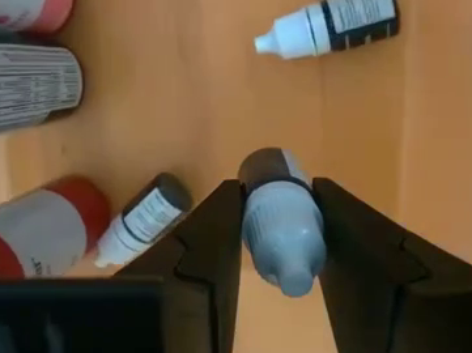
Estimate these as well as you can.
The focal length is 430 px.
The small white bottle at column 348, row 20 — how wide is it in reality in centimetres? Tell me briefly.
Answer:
Best guess: 1.7 centimeters.
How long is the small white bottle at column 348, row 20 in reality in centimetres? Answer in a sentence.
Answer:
I make the small white bottle at column 348, row 20 about 4.8 centimeters.
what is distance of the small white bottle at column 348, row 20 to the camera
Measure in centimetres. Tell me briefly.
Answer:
Maybe 13.8 centimeters.
